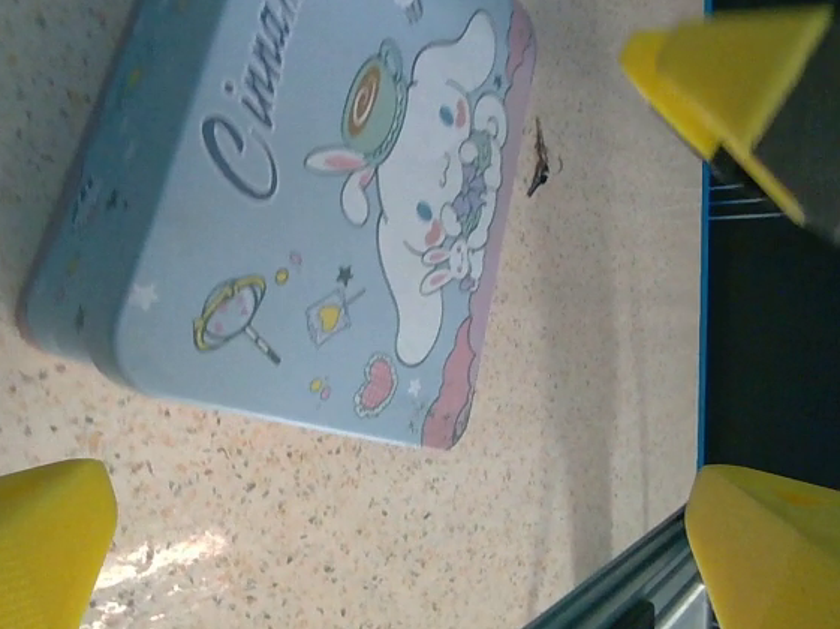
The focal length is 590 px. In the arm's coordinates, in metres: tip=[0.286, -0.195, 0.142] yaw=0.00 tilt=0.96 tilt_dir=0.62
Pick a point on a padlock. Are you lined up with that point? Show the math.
Padlock: at (541, 163)
Where the gripper would land if lowered vertically: (82, 394)
Offset right in the picture: about 0.285 m
Offset up in the picture: about 0.118 m
Picture right, in the arm's axes = (cos(yaw), sin(yaw)) = (cos(0.00), sin(0.00)) = (1.000, 0.000)
Picture up, in the arm's axes = (-sin(yaw), cos(yaw)) = (0.000, 1.000)
Move = offset right * picture right + offset up * picture up = 0.285 * (1.000, 0.000) + 0.118 * (0.000, 1.000) = (0.285, 0.118) m
New position = tip + move = (0.286, -0.195) + (0.285, 0.118) = (0.571, -0.077) m
Length of the move = sqrt(0.285^2 + 0.118^2) = 0.308 m
Lined up (within 0.02 m)? 0.308 >= 0.02, so no
